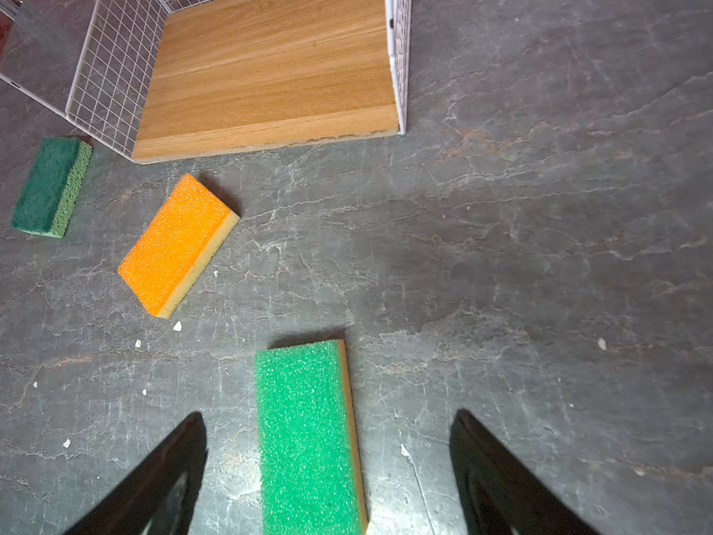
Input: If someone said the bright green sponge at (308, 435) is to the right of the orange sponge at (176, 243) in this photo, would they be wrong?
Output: no
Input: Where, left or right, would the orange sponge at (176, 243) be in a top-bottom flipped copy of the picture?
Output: left
